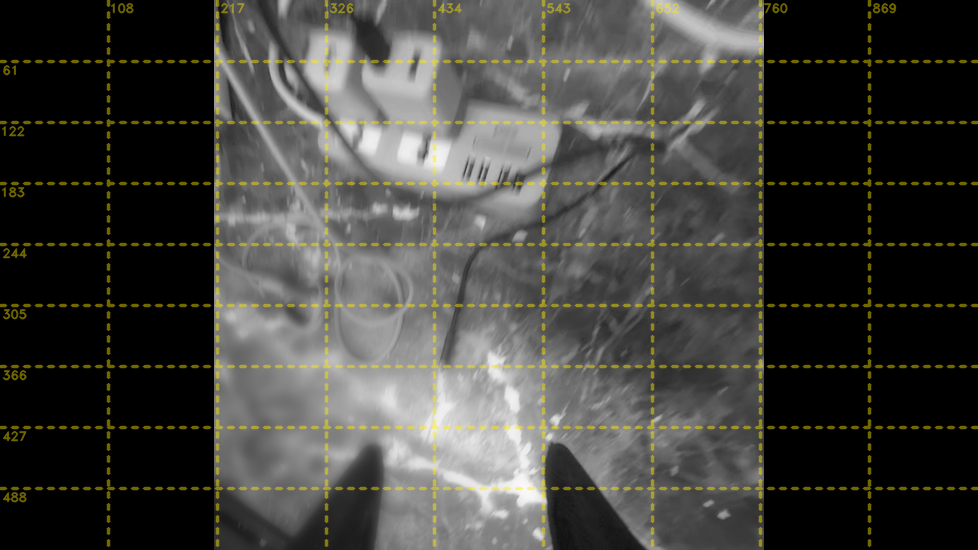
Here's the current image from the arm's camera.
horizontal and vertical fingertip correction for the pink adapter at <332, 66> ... 68 millimetres to the left / 110 millimetres up
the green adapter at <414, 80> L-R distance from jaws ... 24 millimetres to the left
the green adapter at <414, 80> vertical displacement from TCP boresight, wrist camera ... 103 millimetres up
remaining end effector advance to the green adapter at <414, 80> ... 110 millimetres
